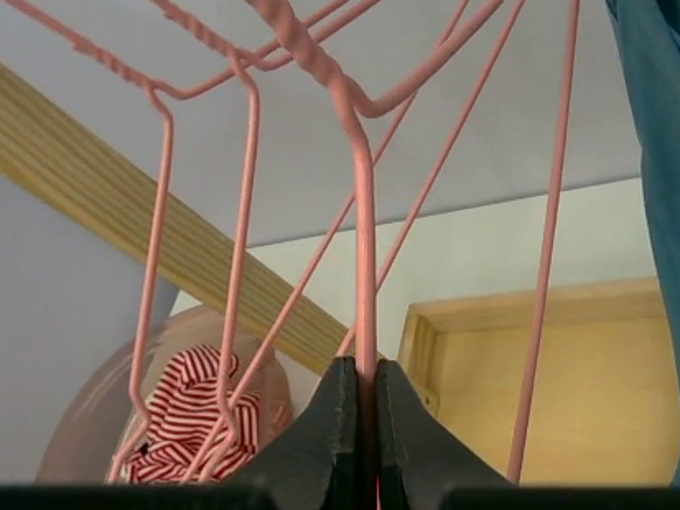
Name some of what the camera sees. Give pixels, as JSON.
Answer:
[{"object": "bare pink hanger", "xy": [363, 217]}]

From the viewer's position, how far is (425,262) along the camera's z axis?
80.8cm

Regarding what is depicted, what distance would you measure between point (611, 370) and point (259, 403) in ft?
1.194

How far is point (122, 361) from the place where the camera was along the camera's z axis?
865mm

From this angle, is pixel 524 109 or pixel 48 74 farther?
pixel 48 74

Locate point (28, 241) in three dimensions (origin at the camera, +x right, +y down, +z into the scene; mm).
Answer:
(-433, -18, 922)

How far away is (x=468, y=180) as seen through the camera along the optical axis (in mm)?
777

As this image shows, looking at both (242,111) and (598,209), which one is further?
(242,111)

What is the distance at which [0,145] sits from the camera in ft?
1.082

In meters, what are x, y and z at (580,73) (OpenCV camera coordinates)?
(0.229, -0.173, 0.610)

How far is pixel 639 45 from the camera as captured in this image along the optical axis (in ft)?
1.002

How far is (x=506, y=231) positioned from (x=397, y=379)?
66.6 cm

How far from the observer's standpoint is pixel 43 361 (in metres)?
0.915

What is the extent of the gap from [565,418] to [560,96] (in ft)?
1.031

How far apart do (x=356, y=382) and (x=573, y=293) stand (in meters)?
0.526

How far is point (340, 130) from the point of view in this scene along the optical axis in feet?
2.484

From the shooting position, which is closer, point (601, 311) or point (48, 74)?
point (601, 311)

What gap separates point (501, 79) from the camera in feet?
2.100
